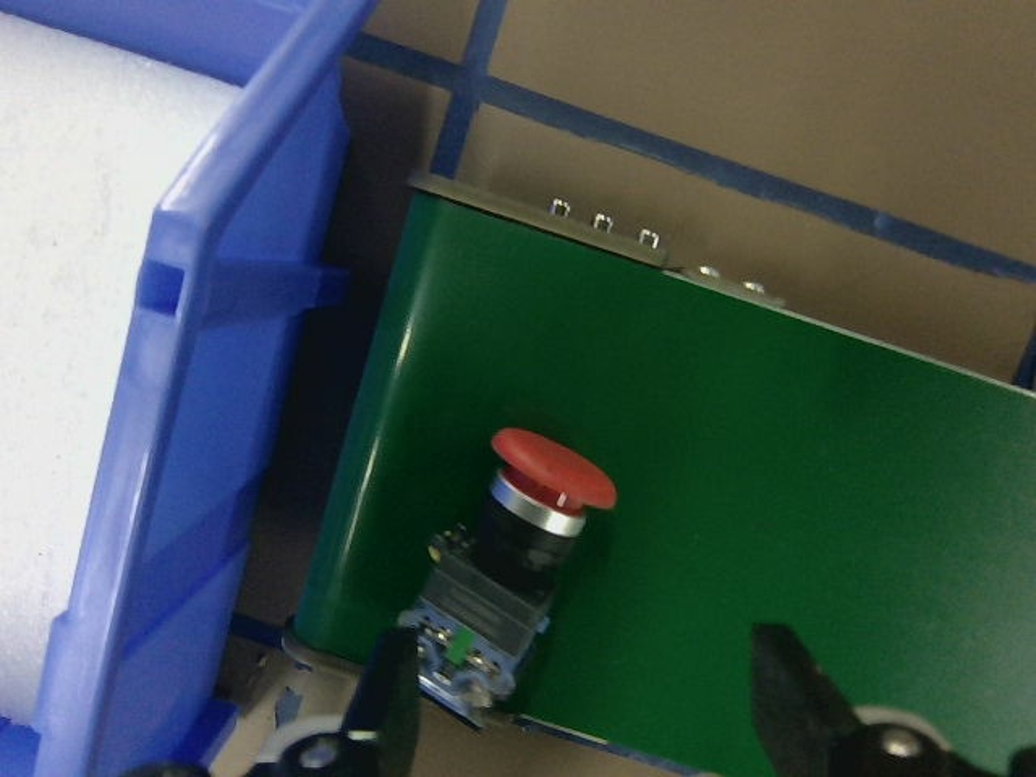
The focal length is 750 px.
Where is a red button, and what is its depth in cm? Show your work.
Position in the image: (552, 473)
Edges: (492, 444), (614, 504)
Apparent size = √((614 - 492)² + (504 - 444)²) = 136 px
Actual size ≈ 4.3 cm
Depth = focal length · actual size / apparent size = 750 · 4.3 / 136 = 23.7 cm
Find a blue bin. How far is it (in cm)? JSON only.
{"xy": [229, 279], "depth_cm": 19.4}
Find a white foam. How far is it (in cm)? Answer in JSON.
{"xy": [102, 122], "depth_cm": 26.4}
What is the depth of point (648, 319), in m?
0.238
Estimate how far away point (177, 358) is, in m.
0.176
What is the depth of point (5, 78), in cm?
26.2
